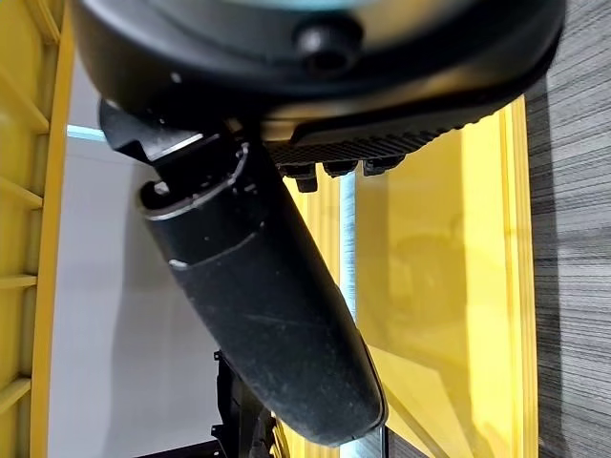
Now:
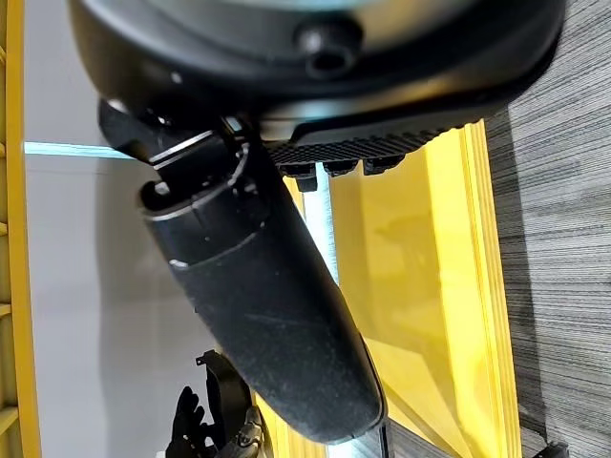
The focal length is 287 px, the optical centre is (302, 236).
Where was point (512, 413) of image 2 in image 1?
[531, 445]
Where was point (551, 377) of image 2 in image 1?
[573, 409]
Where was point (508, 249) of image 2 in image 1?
[538, 272]
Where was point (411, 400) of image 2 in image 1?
[423, 418]
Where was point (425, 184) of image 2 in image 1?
[458, 197]
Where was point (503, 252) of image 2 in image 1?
[535, 274]
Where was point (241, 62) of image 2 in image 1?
on the gripper
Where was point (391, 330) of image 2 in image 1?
[408, 344]
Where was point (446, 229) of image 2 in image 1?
[477, 244]
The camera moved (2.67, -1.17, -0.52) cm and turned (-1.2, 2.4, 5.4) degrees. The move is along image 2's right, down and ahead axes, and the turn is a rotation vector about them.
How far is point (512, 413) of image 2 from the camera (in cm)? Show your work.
Same point in image 1: (531, 445)
Lens distortion: too large to triangulate
Depth by eye ≈ 49.0 cm
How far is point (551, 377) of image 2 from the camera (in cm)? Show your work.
Same point in image 1: (573, 409)
Lens distortion: too large to triangulate
Depth by eye ≈ 59.8 cm
